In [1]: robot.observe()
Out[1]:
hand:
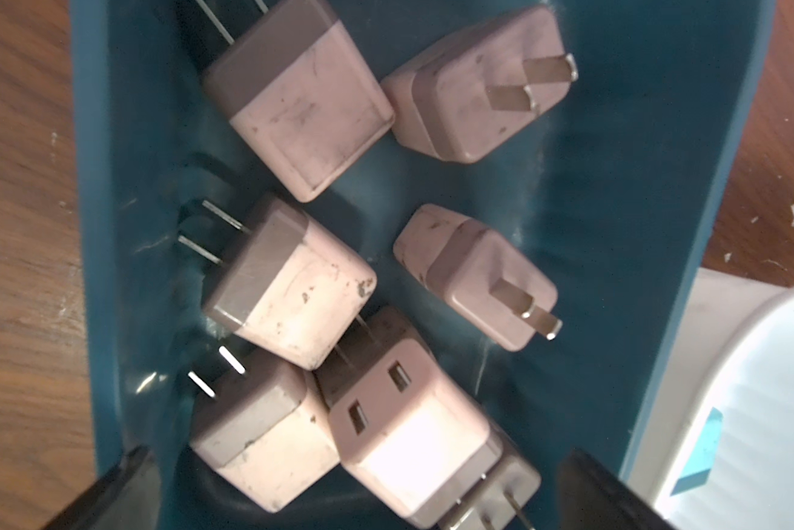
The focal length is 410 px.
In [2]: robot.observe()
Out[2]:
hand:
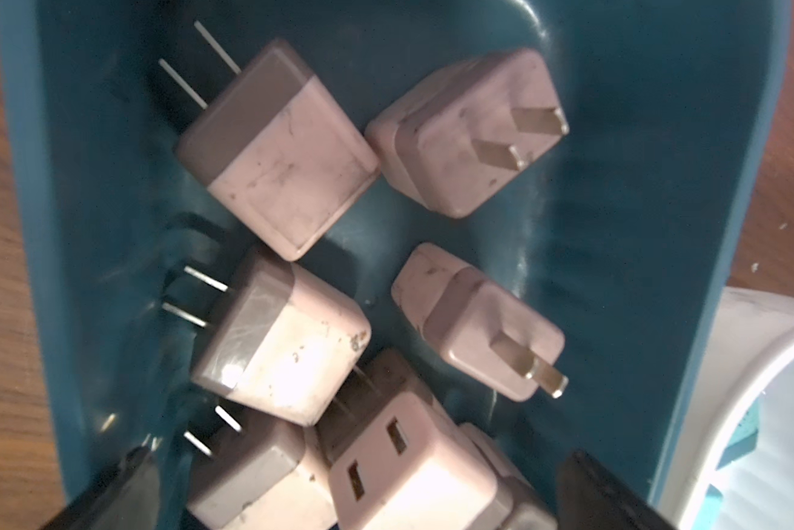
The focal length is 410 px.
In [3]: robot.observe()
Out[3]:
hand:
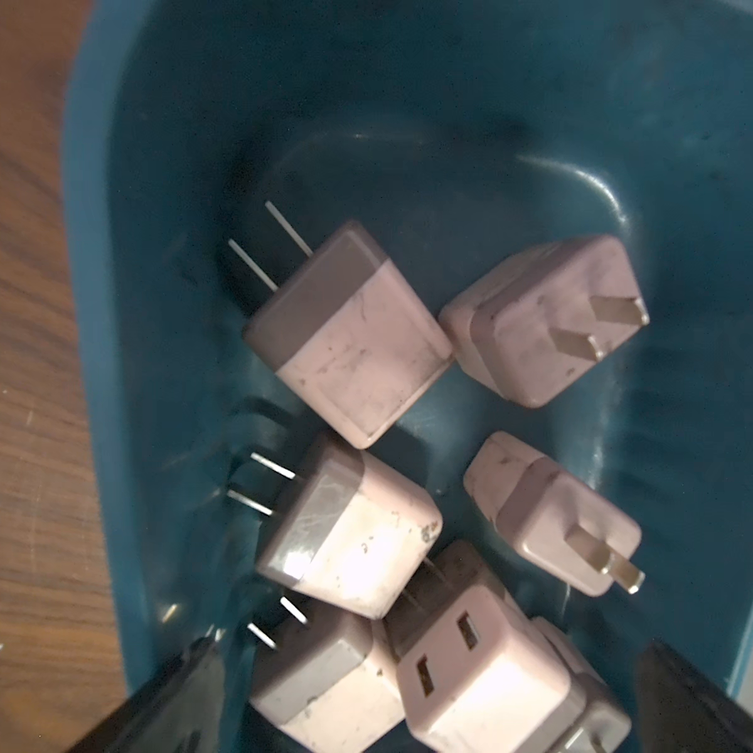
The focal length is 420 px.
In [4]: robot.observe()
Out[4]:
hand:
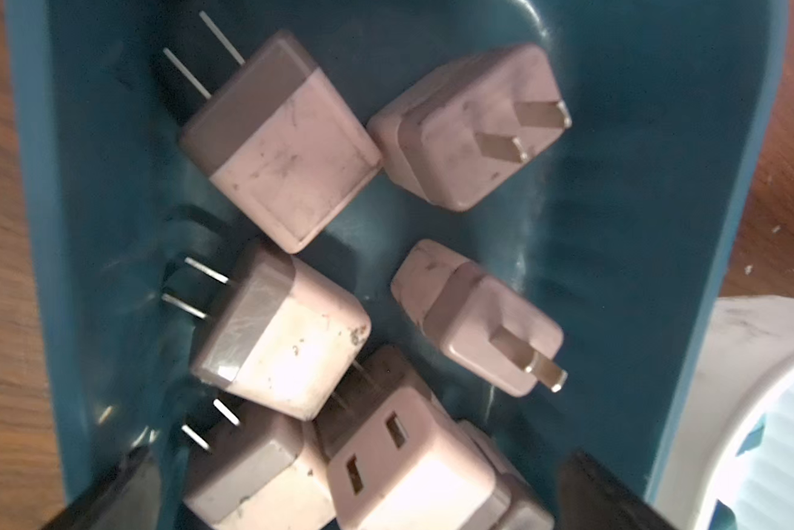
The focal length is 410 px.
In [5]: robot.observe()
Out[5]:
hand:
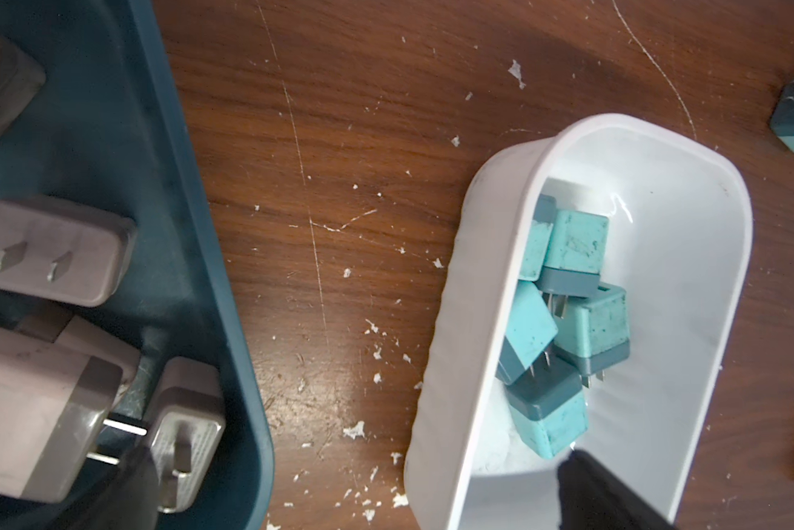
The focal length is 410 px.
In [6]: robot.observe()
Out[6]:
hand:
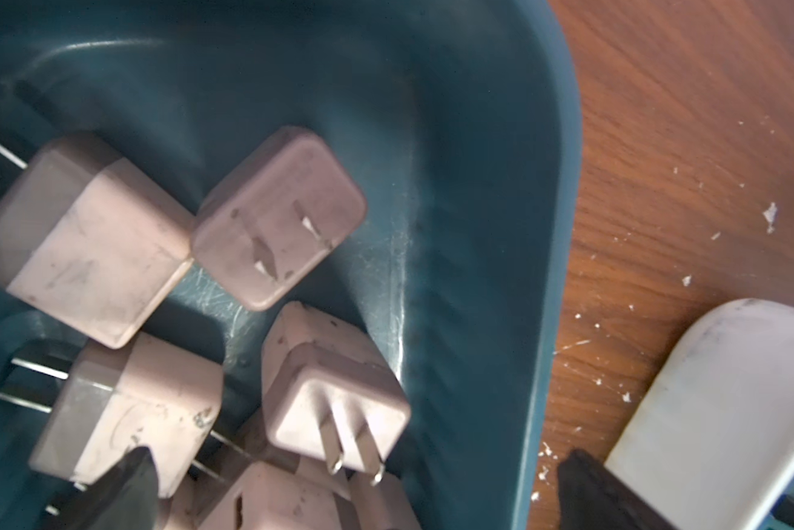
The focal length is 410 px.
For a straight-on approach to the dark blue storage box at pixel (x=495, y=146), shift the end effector 3.9 centimeters right and 5.1 centimeters up.
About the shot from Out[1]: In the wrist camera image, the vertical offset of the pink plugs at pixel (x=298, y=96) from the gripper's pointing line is 6.2 centimeters up.
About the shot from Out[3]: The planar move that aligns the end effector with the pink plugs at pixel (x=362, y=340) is 1.5 centimeters left and 4.9 centimeters up.
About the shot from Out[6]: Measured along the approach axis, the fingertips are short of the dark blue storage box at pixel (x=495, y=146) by 4.3 centimeters.
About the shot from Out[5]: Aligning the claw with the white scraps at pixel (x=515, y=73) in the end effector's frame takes 9.8 centimeters right and 4.5 centimeters up.
